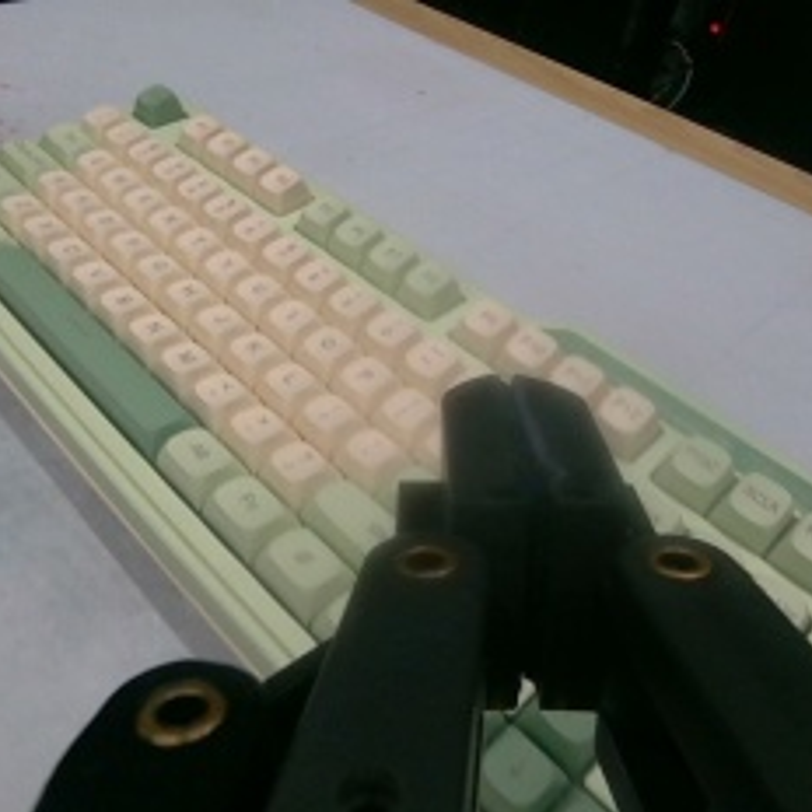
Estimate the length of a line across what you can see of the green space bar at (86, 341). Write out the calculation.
Actual span ≈ 1.8 cm
Endpoints: (63, 365), (103, 325)
Span in the image = √((103 − 63)² + (365 − 325)²) = 57 px
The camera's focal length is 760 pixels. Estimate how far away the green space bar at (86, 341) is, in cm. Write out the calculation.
Depth = focal length × actual span ÷ span in the image = 760 × 1.8 ÷ 57 = 24.0 cm
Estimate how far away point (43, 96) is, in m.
0.418
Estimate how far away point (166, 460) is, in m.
0.213
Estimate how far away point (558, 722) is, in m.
0.169
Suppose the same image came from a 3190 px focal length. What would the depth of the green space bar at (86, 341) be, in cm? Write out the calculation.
Depth = focal length × actual span ÷ span in the image = 3190 × 1.8 ÷ 57 = 100.7 cm
